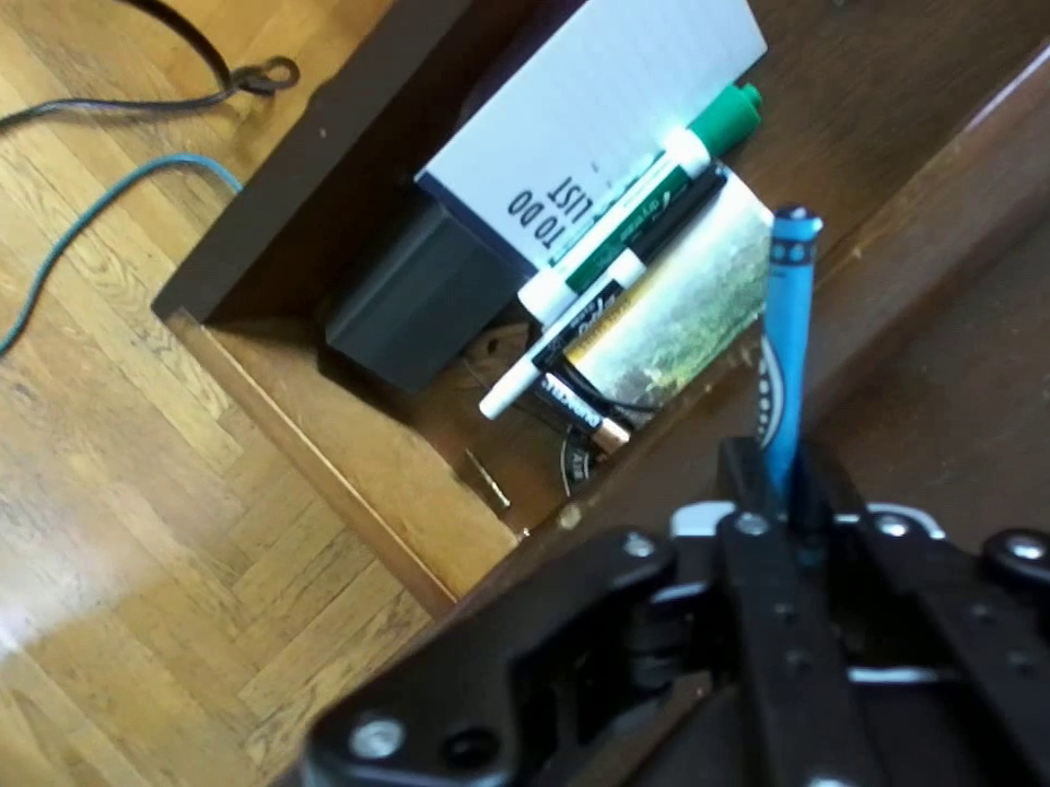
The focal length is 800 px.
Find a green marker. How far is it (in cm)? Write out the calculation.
Position in the image: (730, 118)
Edges: (528, 308), (756, 90)
Size in the image = sqrt((756 - 528)^2 + (308 - 90)^2) = 315 px
True size ≈ 12.1 cm
Distance = focal length * true size / size in the image = 800 * 12.1 / 315 = 30.7 cm
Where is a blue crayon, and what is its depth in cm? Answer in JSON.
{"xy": [797, 225], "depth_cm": 14.4}
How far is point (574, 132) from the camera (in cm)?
28.7
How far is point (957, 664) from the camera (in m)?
0.090
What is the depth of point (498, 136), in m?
0.271
